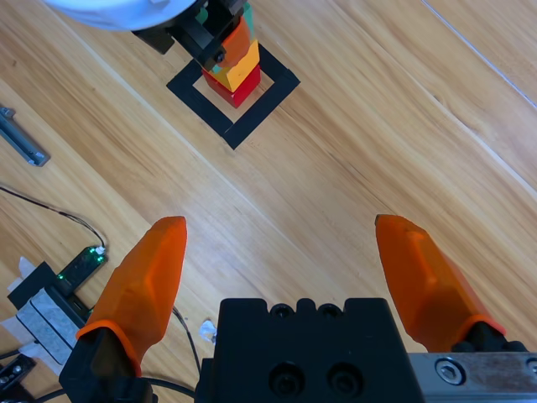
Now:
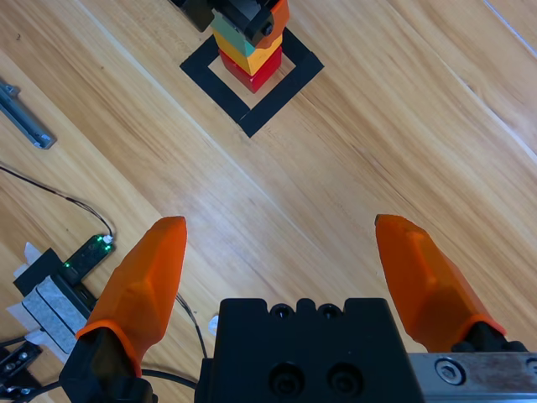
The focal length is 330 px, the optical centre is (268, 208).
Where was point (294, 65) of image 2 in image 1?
[272, 82]
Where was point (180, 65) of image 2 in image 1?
[167, 85]
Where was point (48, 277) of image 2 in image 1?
[42, 289]
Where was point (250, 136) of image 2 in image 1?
[234, 148]
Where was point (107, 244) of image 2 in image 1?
[100, 255]
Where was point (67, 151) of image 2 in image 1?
[60, 168]
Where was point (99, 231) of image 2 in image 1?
[92, 243]
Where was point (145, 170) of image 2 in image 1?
[135, 183]
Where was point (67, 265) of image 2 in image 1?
[61, 277]
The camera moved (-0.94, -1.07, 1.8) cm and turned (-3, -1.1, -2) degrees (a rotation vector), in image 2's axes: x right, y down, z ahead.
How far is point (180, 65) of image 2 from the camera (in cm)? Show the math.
In image 1: (167, 85)
Lens distortion: small
Without the rotation = (167, 85) rotated by (3, 1.1, 2) degrees = (177, 62)
Disparity in x = 177 - 180 = -3 px, too small to triangulate
Estimated depth ~ 32.8 cm
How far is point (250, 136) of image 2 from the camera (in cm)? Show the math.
In image 1: (234, 148)
Lens distortion: small
Without the rotation = (234, 148) rotated by (3, 1.1, 2) degrees = (242, 129)
Disparity in x = 242 - 250 = -8 px, too small to triangulate
Estimated depth ~ 32.9 cm
